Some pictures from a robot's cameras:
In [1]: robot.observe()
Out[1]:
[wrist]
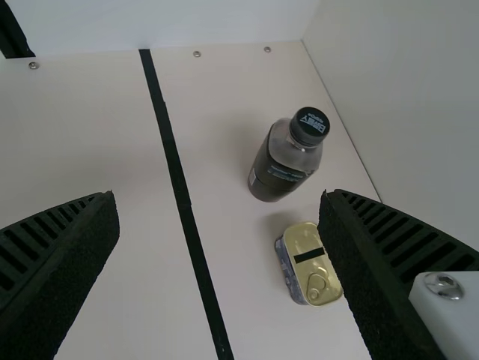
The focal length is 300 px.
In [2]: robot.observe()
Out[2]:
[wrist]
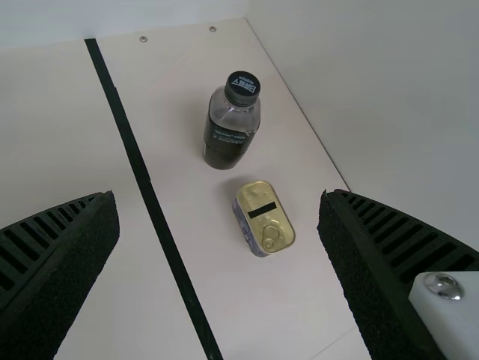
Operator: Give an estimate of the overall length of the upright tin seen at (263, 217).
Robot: roughly 9.9 cm
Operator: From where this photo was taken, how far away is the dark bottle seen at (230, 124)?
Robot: roughly 35.9 cm
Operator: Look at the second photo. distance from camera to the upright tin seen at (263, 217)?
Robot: roughly 40.2 cm
